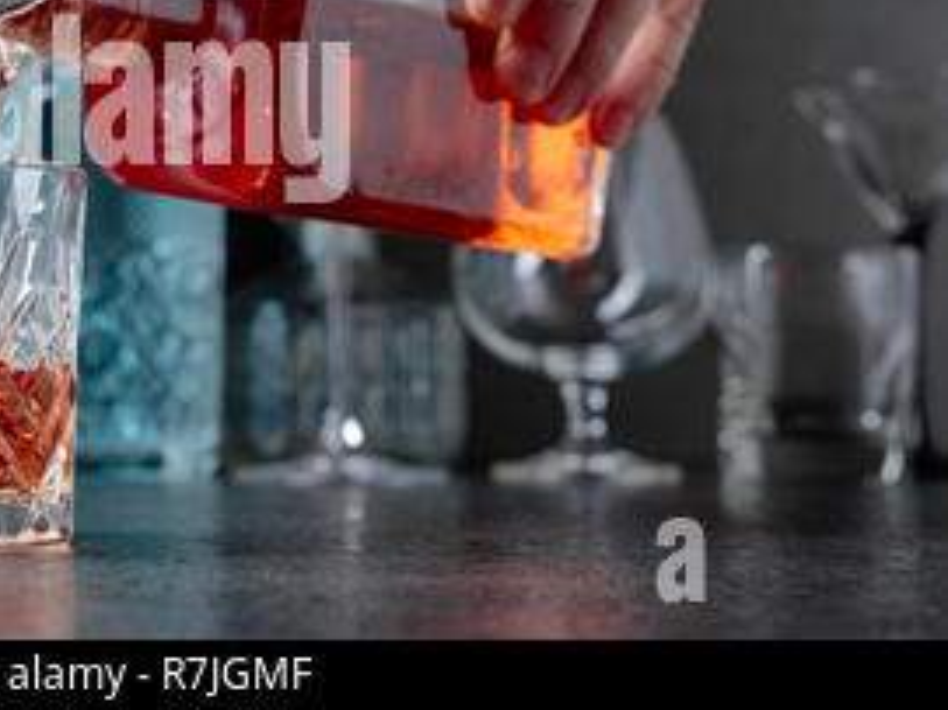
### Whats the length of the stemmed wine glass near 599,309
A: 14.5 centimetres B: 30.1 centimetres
A: 14.5 centimetres

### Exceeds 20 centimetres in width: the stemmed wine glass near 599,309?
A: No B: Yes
A: No

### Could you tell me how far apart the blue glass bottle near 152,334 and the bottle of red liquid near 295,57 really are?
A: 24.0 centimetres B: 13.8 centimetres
A: 24.0 centimetres

